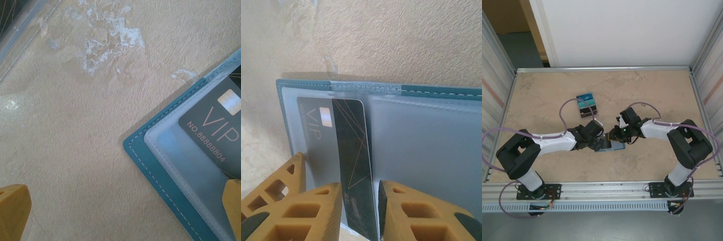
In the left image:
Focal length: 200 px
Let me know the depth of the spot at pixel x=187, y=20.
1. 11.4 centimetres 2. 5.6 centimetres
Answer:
1
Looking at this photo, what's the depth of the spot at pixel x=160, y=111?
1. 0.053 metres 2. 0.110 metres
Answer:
2
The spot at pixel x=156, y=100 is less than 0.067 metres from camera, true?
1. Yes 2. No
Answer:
2
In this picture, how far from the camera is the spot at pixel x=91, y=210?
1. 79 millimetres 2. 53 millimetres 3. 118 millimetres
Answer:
3
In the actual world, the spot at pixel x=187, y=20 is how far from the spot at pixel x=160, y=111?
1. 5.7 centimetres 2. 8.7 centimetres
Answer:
1
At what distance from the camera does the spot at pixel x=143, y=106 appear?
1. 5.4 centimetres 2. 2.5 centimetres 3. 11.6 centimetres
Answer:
3
